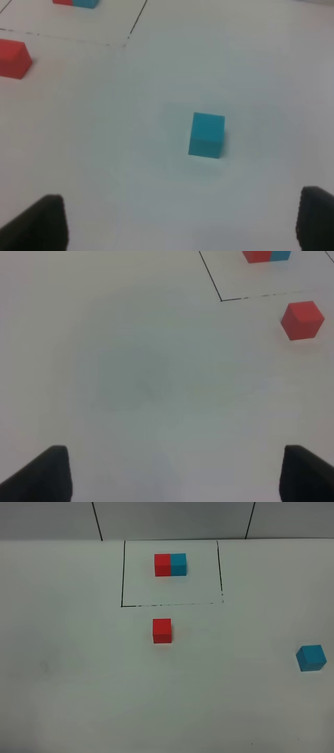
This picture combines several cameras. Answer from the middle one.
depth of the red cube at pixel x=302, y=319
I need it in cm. 46.2 centimetres.
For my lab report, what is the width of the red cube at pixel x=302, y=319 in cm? The red cube at pixel x=302, y=319: about 6.4 centimetres.
